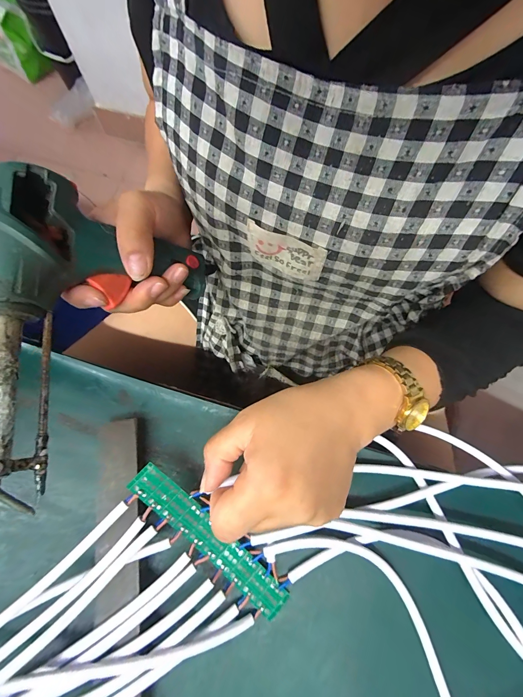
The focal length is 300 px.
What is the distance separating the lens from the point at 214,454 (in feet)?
0.603

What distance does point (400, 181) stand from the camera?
153 millimetres

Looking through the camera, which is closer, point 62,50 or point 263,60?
point 263,60

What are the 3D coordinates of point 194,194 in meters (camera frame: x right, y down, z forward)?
(-0.049, -0.113, 0.218)

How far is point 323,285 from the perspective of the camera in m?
0.233

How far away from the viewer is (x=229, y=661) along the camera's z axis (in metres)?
0.194

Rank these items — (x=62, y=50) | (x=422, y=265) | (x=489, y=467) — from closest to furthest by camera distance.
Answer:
1. (x=422, y=265)
2. (x=489, y=467)
3. (x=62, y=50)

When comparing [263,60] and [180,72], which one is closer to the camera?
[263,60]

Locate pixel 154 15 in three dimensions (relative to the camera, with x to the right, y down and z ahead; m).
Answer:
(-0.064, -0.198, 0.177)

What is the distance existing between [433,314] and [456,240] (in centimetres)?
11.3

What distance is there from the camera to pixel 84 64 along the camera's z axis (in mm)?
1228

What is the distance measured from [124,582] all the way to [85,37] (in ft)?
5.606

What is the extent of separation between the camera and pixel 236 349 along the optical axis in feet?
1.177

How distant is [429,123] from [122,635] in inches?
12.91

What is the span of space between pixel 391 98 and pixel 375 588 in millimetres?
292

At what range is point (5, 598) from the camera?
200 mm

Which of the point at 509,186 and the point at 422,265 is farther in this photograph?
the point at 422,265

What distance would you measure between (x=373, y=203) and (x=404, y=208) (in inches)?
0.64

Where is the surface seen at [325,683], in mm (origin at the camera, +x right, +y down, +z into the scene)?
(41, 217, 192)

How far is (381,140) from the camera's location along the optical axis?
0.497 feet

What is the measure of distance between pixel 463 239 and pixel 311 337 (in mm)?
150

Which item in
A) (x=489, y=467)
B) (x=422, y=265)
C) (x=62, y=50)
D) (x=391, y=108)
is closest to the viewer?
(x=391, y=108)

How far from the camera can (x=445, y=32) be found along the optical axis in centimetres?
13.2
